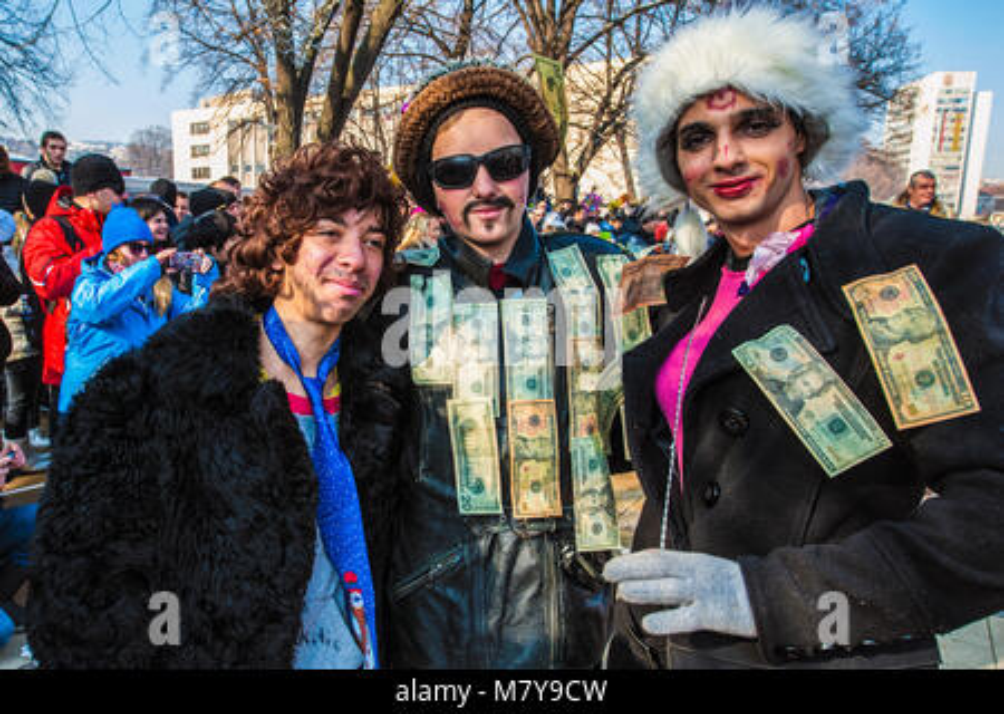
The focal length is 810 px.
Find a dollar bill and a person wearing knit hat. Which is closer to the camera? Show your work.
Dollar bill: pixel (911, 349), depth ≈ 77.4 cm
Person wearing knit hat: pixel (491, 505), depth ≈ 111.8 cm
Comparison: 77.4 < 111.8
Closer to the camera: dollar bill
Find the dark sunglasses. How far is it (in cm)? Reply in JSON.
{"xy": [469, 166], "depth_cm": 119.1}
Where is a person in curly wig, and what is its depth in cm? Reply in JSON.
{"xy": [239, 456], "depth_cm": 96.3}
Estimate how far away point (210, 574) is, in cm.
94.7
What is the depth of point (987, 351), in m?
0.743
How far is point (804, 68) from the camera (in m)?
0.910
